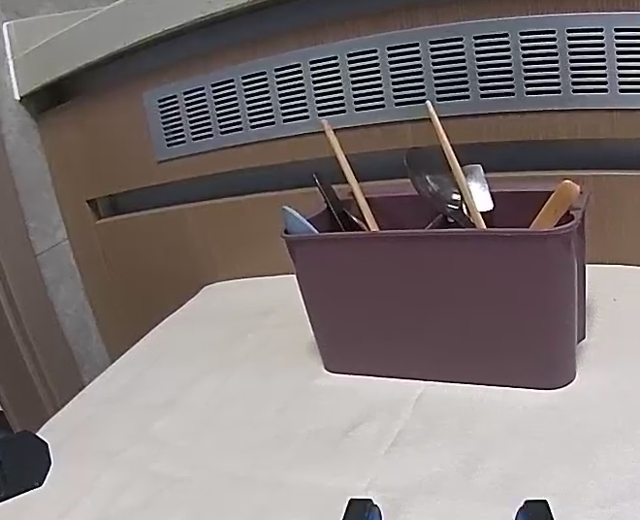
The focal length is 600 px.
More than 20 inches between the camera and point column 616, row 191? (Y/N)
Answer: N
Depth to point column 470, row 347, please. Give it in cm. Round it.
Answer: The camera is separated from point column 470, row 347 by 35 centimetres.
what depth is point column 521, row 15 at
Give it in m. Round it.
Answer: The camera sees point column 521, row 15 at a depth of 0.43 metres.
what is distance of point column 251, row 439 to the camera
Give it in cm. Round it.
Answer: The camera sees point column 251, row 439 at a depth of 36 centimetres.
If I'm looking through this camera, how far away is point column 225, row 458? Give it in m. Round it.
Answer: From where the picture was taken, point column 225, row 458 is about 0.35 metres away.
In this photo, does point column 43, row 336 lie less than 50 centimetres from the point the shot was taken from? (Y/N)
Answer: N
